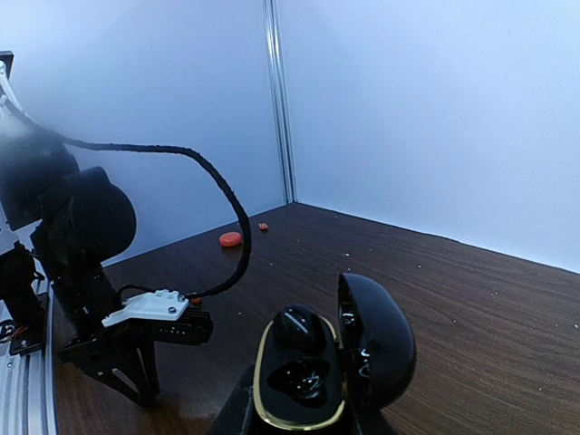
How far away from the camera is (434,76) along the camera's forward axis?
0.529 m

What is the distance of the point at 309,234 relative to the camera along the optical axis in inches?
26.87

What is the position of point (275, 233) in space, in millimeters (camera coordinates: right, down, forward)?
(-45, 41, 710)

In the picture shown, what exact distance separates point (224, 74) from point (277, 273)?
0.565 m

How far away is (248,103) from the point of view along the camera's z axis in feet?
2.748

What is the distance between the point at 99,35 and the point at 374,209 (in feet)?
2.609

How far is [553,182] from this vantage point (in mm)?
402

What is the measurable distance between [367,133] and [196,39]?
0.509 metres

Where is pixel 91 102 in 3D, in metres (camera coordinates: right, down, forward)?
(-0.460, -0.255, 0.559)

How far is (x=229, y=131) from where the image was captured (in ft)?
2.672

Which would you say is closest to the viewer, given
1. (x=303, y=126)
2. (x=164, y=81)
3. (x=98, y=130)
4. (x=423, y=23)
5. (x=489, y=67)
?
(x=489, y=67)

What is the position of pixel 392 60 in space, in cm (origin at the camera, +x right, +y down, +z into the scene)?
(21.4, -33.8, 58.8)

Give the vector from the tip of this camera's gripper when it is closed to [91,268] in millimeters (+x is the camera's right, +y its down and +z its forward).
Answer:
(-172, -10, 125)

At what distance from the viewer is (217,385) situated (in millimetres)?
293

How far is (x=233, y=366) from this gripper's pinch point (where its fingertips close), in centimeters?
26.8

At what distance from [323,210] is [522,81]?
1.916 feet

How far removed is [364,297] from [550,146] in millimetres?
539

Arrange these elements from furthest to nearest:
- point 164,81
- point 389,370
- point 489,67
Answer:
point 164,81
point 489,67
point 389,370

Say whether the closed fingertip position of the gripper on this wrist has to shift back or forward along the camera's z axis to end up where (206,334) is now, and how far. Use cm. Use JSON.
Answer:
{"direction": "forward", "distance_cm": 14.3}

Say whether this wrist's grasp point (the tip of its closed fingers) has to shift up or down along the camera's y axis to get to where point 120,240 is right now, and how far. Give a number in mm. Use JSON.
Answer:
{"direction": "up", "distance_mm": 36}

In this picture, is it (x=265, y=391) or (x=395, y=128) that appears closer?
(x=265, y=391)

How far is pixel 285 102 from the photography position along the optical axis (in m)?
0.887

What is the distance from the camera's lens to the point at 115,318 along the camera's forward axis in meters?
0.226

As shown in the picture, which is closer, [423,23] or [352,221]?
[423,23]

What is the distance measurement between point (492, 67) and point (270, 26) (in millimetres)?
654

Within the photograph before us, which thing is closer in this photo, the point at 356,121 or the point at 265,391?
the point at 265,391

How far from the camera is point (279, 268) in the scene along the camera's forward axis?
54.6 cm
